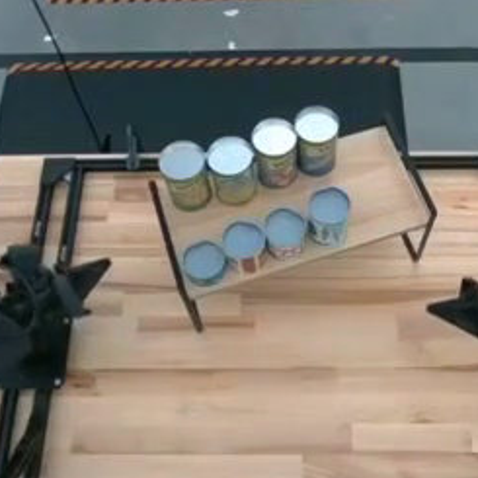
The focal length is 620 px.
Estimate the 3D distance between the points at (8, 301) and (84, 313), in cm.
11.3
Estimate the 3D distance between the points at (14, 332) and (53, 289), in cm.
7.1
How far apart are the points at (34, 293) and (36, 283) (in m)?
0.01
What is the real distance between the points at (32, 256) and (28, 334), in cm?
13.5
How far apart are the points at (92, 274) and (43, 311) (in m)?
0.09
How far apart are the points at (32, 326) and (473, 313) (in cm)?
60.6
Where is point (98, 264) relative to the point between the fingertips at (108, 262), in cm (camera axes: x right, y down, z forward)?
-0.9, 0.3, -1.7
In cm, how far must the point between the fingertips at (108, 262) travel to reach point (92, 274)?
3.3
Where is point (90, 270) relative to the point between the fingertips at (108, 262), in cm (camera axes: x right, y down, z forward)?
-1.8, 1.1, -2.6
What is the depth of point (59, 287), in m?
0.81
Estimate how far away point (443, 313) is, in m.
0.84
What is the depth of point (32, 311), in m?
0.86
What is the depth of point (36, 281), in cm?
85.6
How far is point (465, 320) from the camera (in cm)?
83.8
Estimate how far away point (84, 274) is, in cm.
90.5
